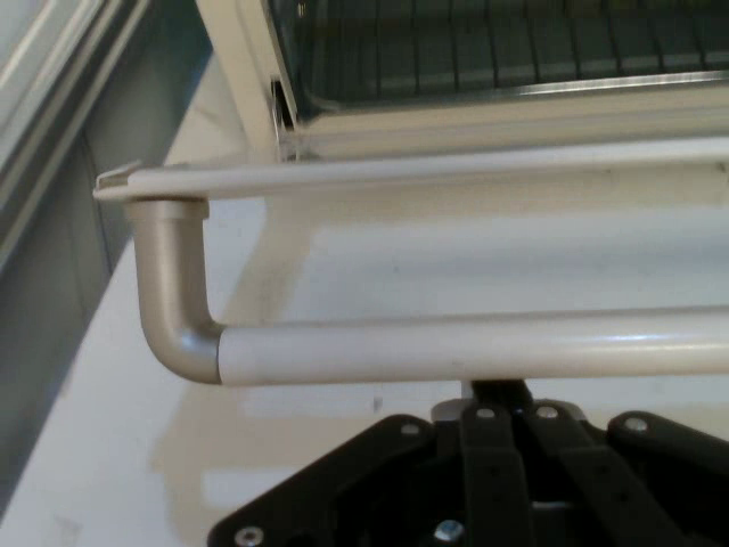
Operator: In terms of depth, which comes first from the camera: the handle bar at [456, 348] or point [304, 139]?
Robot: The handle bar at [456, 348]
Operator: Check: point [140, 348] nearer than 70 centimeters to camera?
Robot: Yes
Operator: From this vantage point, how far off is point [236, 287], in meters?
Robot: 0.422 meters
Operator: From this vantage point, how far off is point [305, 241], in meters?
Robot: 0.434 meters
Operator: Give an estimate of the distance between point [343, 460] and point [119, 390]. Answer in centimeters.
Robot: 30.8 centimeters
